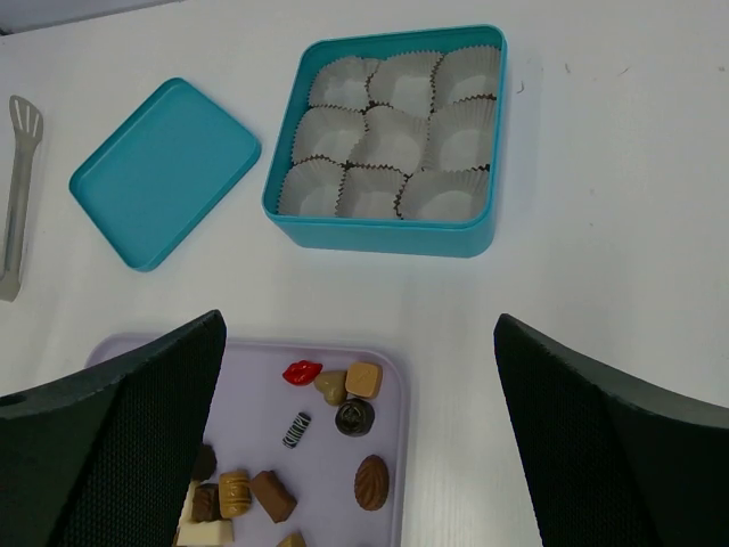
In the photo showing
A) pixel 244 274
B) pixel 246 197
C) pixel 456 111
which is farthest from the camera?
pixel 246 197

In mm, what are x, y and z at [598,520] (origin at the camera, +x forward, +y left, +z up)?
(85, -45, -48)

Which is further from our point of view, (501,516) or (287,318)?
(287,318)

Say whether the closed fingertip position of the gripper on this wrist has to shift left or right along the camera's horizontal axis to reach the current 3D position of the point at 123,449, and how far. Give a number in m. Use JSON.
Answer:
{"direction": "left", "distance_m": 0.046}

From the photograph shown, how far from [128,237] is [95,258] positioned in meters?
0.045

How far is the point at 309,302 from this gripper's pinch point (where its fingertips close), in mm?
245

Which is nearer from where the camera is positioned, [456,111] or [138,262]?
[456,111]

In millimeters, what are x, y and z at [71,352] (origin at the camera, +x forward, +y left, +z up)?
(444, 297, -81)

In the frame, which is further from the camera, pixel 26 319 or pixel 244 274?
pixel 26 319

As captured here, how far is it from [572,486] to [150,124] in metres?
0.569

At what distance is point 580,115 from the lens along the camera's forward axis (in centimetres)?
37.9

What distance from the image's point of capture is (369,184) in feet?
1.309

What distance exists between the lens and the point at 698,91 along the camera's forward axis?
14.10 inches

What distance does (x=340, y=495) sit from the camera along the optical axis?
0.326 meters

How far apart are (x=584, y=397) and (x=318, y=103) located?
0.398 meters

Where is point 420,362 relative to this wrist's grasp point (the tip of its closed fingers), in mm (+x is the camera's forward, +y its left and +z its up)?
(196, -45, -52)

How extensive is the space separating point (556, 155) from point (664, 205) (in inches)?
3.55

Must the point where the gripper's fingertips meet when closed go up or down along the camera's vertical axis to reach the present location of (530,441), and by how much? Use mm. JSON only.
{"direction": "down", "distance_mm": 27}

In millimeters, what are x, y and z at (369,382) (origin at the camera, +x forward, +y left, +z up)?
(338, -3, -83)

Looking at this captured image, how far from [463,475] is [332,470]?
3.79 inches

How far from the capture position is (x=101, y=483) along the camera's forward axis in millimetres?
82

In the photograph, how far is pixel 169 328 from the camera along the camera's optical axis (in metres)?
0.421

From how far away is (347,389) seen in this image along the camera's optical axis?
0.339 m

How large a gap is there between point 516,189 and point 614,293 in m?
0.112

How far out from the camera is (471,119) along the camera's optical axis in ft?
1.279

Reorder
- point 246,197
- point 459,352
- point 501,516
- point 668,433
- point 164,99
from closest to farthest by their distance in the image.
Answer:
point 668,433
point 501,516
point 459,352
point 246,197
point 164,99

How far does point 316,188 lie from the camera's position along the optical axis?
0.424 m
